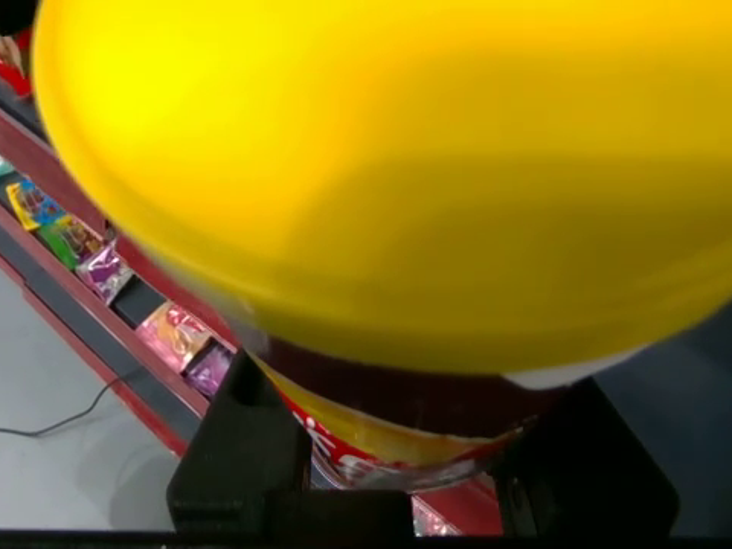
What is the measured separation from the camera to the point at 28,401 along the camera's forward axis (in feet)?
4.05

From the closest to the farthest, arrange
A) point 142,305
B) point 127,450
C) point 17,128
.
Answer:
point 17,128
point 142,305
point 127,450

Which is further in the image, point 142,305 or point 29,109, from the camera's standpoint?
point 142,305

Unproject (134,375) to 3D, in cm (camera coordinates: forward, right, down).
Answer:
(117.1, -54.3, 24.0)

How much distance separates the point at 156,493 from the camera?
3.688ft

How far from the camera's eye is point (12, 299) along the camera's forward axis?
4.530ft

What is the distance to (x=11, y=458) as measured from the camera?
3.821 ft

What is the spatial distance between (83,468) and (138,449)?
12.8 cm

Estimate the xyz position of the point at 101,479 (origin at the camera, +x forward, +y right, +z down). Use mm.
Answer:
(1135, -605, 470)

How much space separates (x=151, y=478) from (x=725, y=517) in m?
1.16

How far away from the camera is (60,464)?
3.793 ft

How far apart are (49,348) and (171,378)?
2.531ft

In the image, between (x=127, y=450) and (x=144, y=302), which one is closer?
(x=144, y=302)

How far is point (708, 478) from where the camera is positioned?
0.848ft

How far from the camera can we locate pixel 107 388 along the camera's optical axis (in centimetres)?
121.6

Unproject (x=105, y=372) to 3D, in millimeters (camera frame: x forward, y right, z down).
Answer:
(1205, -630, 240)

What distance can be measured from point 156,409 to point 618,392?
1.07 meters

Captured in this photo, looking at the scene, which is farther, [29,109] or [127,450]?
[127,450]

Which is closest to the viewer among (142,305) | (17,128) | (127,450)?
(17,128)

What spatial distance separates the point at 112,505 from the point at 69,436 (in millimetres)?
208

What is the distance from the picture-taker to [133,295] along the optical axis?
2.702 feet

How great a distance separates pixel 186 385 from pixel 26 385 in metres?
0.80

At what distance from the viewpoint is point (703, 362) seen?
11.83 inches
